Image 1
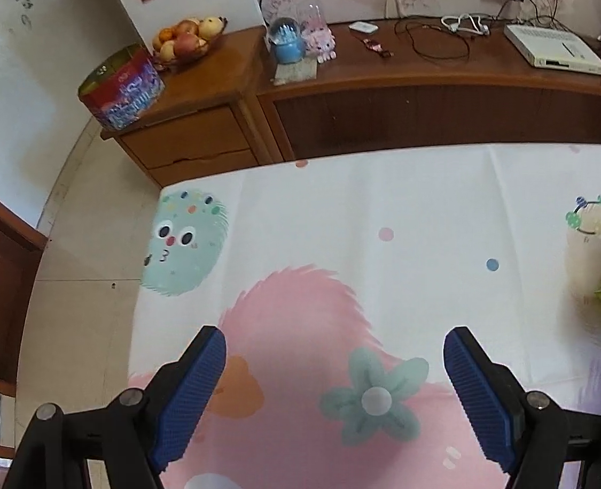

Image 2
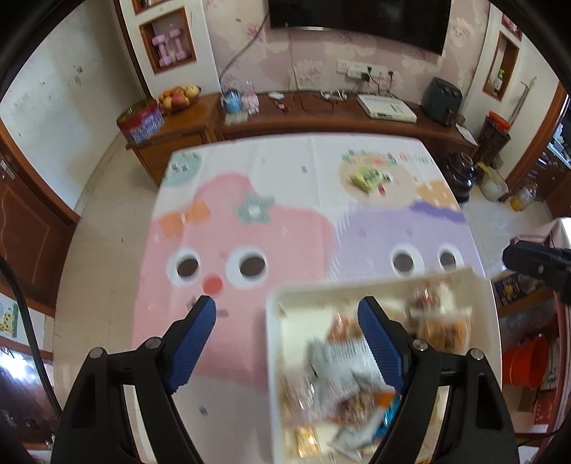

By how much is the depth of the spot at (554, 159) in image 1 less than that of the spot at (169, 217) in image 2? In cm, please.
14.6 centimetres
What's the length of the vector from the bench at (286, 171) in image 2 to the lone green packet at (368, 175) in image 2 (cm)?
16.7 centimetres
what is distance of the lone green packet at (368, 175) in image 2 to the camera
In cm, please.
39.6 centimetres
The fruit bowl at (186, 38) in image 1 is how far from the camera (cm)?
79.7 centimetres
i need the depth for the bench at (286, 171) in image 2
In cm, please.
43.1 centimetres
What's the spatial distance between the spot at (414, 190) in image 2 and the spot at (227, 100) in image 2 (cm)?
110.4 centimetres
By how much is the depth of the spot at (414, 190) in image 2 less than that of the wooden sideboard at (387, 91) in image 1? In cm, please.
45.6 centimetres
